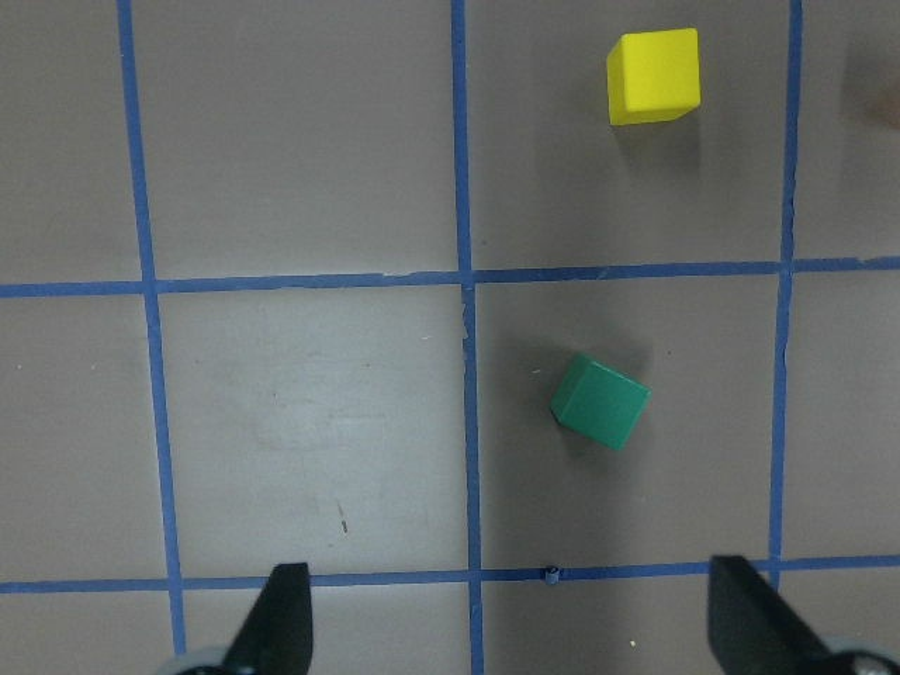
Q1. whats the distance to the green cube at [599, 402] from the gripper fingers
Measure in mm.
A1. 305 mm

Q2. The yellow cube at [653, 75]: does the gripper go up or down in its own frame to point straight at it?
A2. Up

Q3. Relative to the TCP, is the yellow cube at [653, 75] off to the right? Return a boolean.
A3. True

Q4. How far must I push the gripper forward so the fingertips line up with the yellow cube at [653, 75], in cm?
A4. 29.2 cm

